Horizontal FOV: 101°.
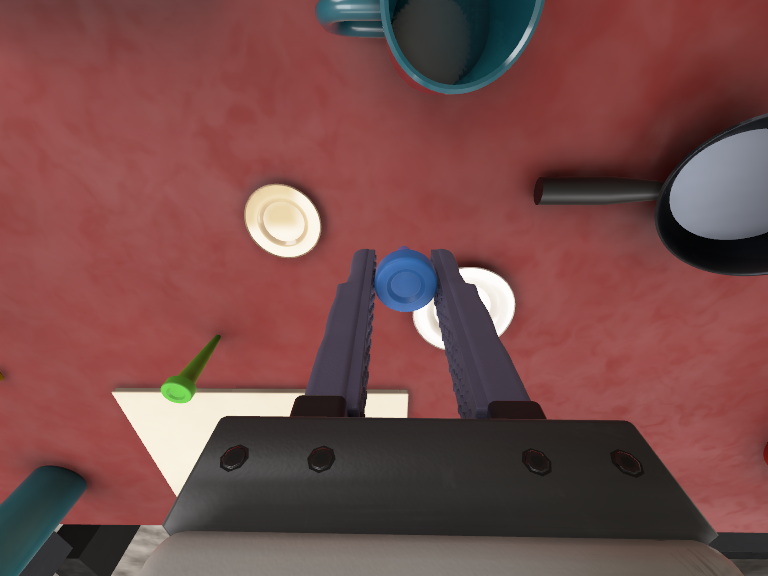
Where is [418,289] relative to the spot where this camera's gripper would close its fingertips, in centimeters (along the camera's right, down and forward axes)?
(0.5, 1.4, -3.4)

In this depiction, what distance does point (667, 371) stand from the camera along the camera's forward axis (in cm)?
36.2

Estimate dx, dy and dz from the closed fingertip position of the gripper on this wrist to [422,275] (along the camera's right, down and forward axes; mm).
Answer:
(6, 8, -40)

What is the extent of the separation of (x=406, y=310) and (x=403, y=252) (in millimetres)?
26

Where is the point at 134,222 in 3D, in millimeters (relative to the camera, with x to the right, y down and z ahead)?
(-223, -59, 282)

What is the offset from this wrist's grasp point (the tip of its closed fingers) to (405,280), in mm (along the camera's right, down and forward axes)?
(-1, 10, -36)

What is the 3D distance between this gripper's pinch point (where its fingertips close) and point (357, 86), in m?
0.149

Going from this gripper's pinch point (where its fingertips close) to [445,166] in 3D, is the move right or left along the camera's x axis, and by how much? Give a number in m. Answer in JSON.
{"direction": "right", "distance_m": 0.040}

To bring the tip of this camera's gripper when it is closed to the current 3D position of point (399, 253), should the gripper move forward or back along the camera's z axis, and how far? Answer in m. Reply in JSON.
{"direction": "back", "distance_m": 0.039}

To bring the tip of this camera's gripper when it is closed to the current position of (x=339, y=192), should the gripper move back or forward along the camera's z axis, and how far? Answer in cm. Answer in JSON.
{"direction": "forward", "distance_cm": 9.9}

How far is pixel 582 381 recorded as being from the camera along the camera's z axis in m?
0.372

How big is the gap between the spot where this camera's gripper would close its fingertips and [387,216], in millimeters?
119

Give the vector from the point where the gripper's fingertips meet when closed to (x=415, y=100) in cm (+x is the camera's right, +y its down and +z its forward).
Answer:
(1.3, -12.5, 6.5)

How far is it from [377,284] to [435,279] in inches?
0.94

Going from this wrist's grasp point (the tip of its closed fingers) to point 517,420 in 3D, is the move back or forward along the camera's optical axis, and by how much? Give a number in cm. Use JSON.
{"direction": "back", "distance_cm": 10.6}

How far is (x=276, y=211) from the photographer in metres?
0.270

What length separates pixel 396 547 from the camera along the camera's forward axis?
4.3 centimetres

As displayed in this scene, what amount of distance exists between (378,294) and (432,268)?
0.082 feet

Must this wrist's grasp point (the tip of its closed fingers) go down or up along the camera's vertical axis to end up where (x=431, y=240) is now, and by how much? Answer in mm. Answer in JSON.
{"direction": "up", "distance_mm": 30}

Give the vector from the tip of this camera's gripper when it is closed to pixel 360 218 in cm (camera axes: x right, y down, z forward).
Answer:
(-3.1, -4.8, 11.0)
